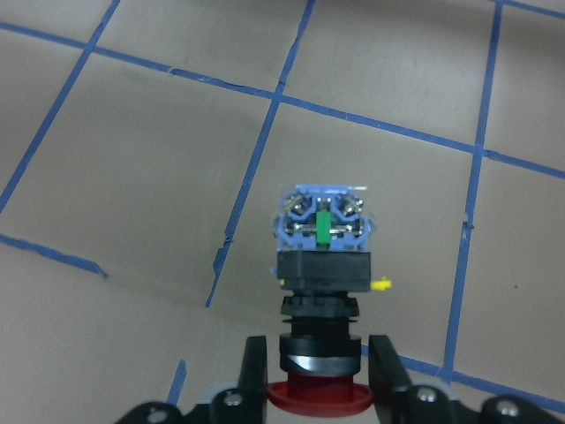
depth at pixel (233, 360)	38 cm
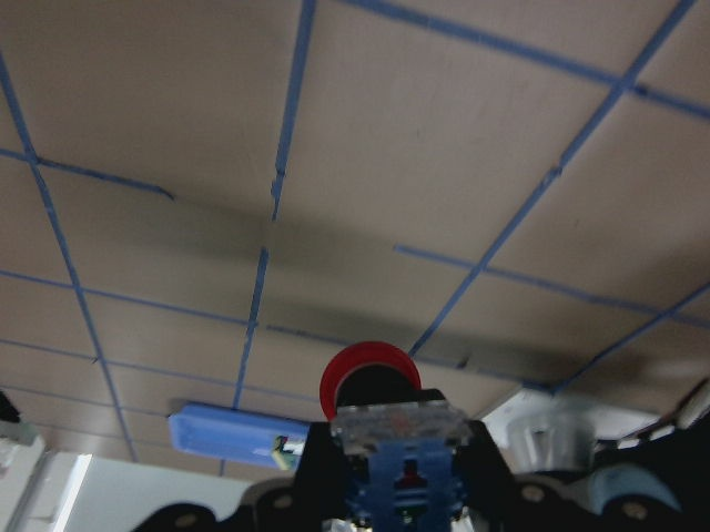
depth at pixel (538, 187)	48 cm
